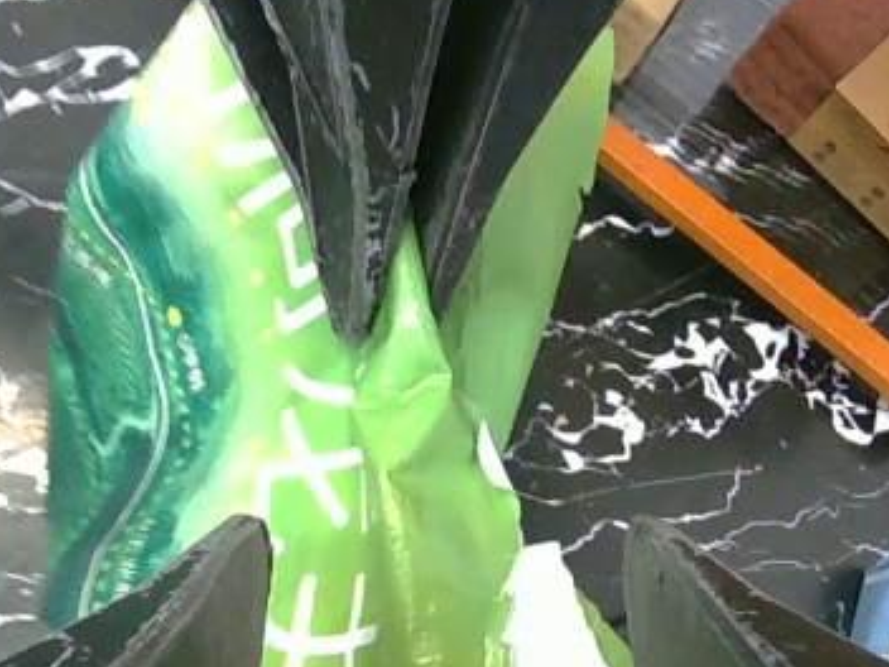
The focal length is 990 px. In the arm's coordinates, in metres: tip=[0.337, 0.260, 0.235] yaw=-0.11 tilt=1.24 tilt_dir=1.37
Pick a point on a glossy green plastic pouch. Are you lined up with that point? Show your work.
Glossy green plastic pouch: pixel (438, 660)
Going straight down, the gripper lands at: (428, 567)
Offset right in the image ≈ 0.002 m
Offset up in the image ≈ -0.015 m
Image right, in the arm's axes = (cos(yaw), sin(yaw)) = (cos(-0.11), sin(-0.11)) = (0.994, -0.110)
Image up, in the arm's axes = (-sin(yaw), cos(yaw)) = (0.110, 0.994)
Move = offset right × image right + offset up × image up = 0.002 × (0.994, -0.110) + (-0.015) × (0.110, 0.994) = (0.000, -0.015) m
New position = tip + move = (0.337, 0.260) + (0.000, -0.015) = (0.337, 0.245) m
Length of the move = √(0.000² + (-0.015)²) = 0.015 m
Lined up (within 0.02 m)? 0.015 < 0.02, so yes
